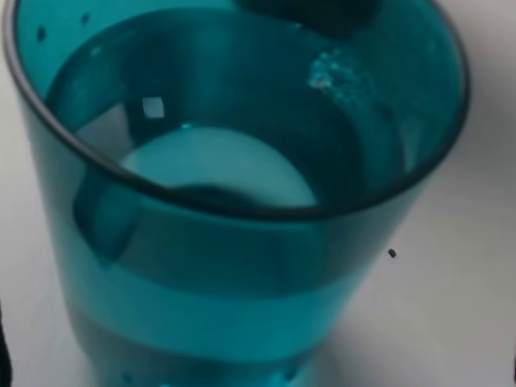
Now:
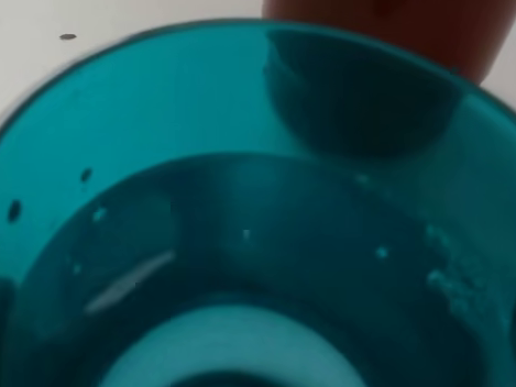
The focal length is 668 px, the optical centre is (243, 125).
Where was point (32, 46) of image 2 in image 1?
out of view
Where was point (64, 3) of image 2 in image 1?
out of view
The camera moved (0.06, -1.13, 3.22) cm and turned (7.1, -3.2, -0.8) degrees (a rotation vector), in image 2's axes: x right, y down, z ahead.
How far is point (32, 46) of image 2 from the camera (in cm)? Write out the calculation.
Same point in image 1: out of view, so can't triangulate
Depth by eye ≈ 23.4 cm
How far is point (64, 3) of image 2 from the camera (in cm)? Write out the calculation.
Same point in image 1: out of view, so can't triangulate
Depth by eye ≈ 25.3 cm
